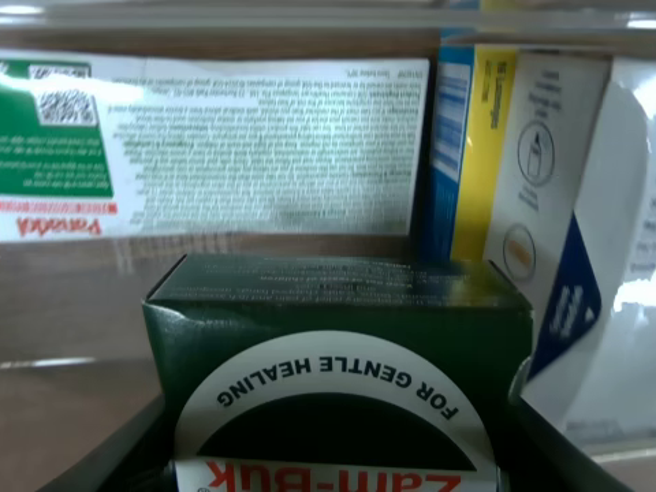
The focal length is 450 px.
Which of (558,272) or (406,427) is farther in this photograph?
(558,272)

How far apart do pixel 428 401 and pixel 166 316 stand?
0.045 m

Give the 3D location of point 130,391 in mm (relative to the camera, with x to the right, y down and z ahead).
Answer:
(-83, 61, 188)

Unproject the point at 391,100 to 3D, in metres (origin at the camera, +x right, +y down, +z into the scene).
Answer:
(0.017, -0.039, 0.118)

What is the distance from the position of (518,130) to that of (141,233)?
0.106m

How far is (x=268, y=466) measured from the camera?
0.077 metres

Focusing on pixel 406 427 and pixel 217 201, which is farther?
pixel 217 201

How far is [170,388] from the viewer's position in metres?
0.075

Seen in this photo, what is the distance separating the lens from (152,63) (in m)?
0.108

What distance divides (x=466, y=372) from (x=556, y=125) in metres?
0.060

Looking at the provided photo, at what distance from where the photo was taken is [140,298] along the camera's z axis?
17.0 centimetres

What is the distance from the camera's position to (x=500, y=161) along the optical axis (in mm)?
118

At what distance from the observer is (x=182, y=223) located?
0.127 m

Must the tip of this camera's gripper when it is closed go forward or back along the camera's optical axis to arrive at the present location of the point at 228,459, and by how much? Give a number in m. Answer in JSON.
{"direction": "back", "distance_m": 0.018}

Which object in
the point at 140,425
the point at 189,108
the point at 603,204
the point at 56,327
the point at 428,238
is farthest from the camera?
the point at 56,327

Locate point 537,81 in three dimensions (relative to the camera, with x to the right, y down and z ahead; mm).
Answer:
(49, -38, 101)

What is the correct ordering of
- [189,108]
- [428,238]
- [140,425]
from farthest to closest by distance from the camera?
[428,238] → [189,108] → [140,425]

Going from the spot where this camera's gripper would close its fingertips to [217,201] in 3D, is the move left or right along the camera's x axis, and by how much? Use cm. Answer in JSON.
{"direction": "left", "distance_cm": 3.3}

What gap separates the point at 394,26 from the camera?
0.137m

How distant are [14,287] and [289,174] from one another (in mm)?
116

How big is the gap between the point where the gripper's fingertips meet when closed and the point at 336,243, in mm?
54

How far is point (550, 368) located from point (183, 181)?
108 millimetres

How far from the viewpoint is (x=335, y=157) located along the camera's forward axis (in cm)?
12.3

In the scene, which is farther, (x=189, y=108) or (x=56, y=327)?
(x=56, y=327)

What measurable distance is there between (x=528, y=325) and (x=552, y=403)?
57mm

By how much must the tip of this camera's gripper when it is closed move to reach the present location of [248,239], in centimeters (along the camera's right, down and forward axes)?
(-2.6, -3.6, 3.7)

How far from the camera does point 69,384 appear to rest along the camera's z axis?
0.183 m
